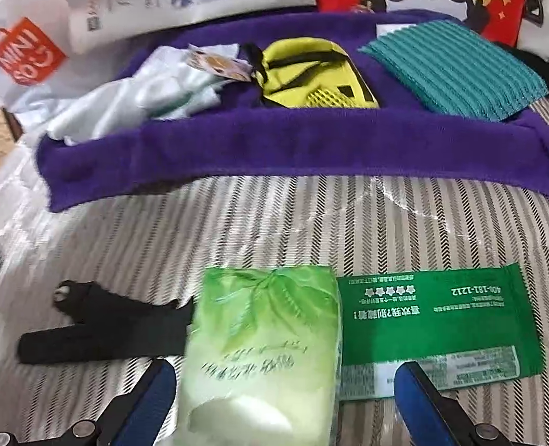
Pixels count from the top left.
### Say the depth of the flat green sachet at (440, 326). Write 'not visible' for anything that's not in the picture.
approx. 0.113 m

### Depth to the purple towel at (305, 144), please. Write 'not visible' for anything that's not in the picture.
approx. 0.167 m

### camera to the black strap at (102, 331) distance pls
Write 'not visible' for anything that's not in the picture.
approx. 0.140 m

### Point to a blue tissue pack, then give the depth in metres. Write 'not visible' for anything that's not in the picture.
not visible

### Can you measure the surface at (60, 382) to the green tissue pack at (263, 372)? Write 'not visible' for anything that's not in the picture.
approx. 0.125 m

